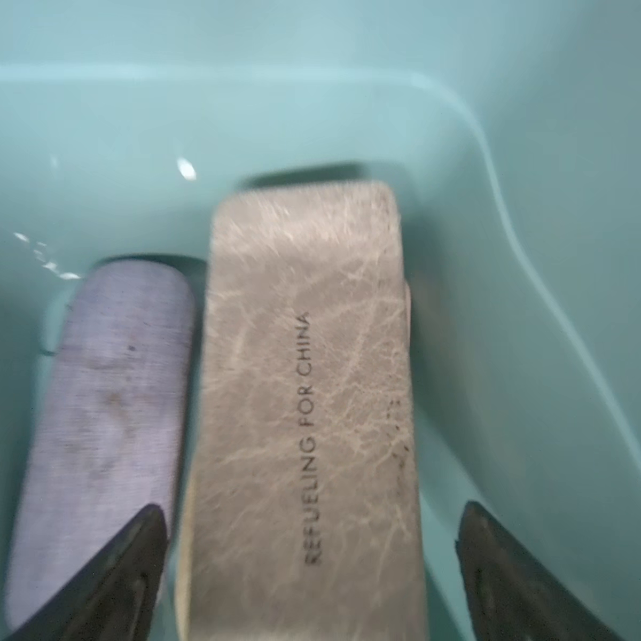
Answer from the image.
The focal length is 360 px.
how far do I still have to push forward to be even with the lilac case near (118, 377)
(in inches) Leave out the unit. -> 2.7
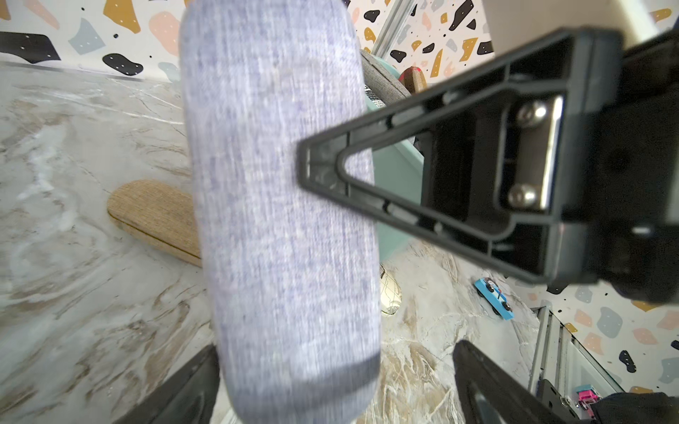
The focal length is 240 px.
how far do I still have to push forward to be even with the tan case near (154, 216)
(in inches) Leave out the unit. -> 5.8
